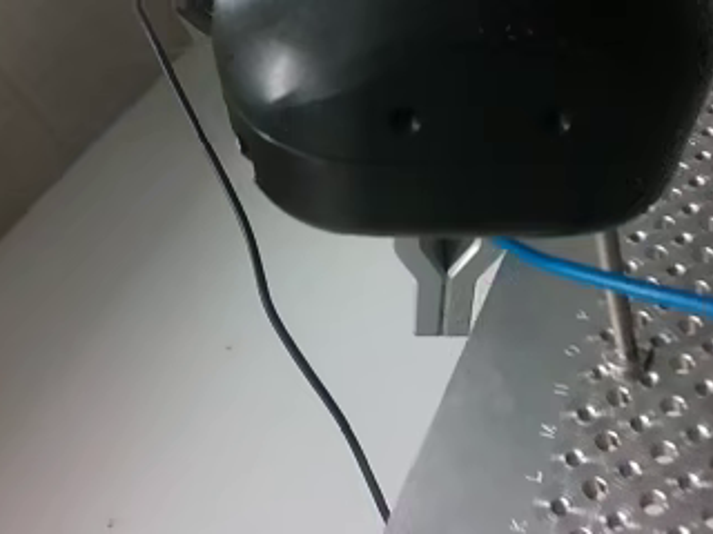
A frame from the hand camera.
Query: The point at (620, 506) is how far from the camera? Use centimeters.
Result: ~23.1 cm
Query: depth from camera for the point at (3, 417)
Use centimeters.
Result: ~159.5 cm
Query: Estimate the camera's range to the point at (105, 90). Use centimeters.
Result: ~250.4 cm
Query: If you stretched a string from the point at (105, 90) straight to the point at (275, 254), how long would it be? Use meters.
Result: ~1.287 m
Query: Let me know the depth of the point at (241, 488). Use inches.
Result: ~46.6 in
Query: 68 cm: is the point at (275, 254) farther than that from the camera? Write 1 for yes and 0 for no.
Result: 1
